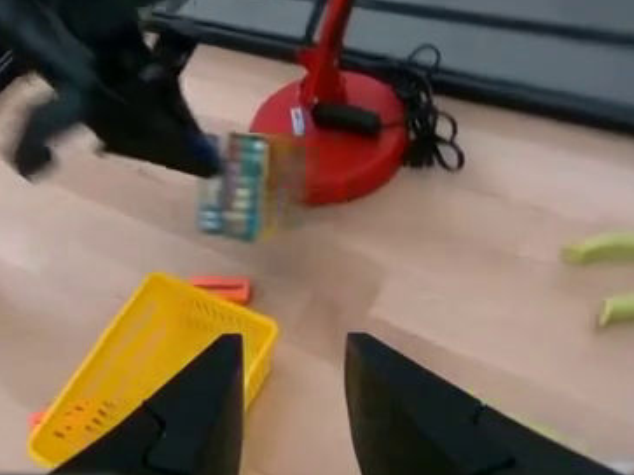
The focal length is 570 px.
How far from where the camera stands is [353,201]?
0.505 m

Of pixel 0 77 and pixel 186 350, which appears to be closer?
pixel 186 350

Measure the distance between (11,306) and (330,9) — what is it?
0.376 meters

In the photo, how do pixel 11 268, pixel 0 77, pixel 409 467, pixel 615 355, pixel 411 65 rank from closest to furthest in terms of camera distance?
1. pixel 409 467
2. pixel 615 355
3. pixel 11 268
4. pixel 411 65
5. pixel 0 77

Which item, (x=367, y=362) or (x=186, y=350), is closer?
(x=367, y=362)

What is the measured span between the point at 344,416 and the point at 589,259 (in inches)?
8.51

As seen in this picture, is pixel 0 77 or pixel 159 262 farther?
pixel 0 77

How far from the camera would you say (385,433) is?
8.5 cm

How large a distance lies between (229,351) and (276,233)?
1.324 ft

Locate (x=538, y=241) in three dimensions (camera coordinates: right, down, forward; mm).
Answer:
(169, 4, 461)

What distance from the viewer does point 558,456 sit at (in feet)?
0.215

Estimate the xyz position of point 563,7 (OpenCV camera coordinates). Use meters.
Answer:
(0.264, -0.248, 0.660)

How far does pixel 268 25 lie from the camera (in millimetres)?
650

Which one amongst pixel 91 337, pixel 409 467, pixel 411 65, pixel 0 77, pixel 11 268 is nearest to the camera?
pixel 409 467

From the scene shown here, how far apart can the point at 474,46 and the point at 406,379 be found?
1.941 ft

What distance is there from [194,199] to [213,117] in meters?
0.108

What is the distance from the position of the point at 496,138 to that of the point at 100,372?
38.6 centimetres

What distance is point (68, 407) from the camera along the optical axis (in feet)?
1.208

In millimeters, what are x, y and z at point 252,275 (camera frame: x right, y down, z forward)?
(-55, 31, 472)

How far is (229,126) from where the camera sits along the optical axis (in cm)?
57.8

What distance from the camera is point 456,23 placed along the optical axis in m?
0.643

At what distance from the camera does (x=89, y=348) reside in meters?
0.448

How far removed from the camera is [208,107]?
59.8 centimetres
